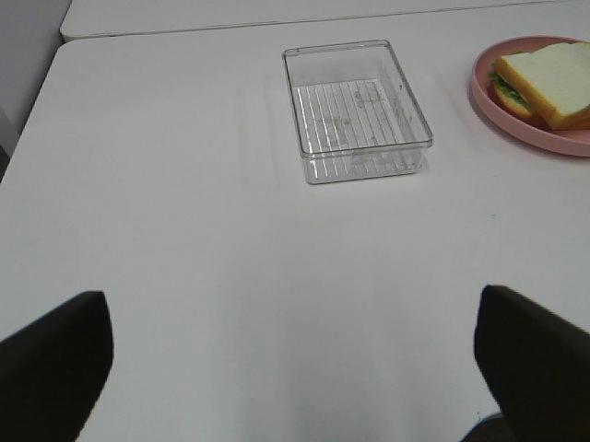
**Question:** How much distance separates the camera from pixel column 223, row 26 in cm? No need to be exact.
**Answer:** 69

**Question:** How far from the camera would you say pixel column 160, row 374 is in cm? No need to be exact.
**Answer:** 36

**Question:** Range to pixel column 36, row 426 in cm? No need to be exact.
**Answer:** 9

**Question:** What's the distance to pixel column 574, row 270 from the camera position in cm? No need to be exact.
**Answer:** 41

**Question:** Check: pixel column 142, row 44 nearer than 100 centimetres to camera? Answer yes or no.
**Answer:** Yes

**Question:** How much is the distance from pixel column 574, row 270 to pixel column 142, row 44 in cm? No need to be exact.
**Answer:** 61

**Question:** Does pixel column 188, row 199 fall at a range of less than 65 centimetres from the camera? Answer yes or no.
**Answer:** Yes

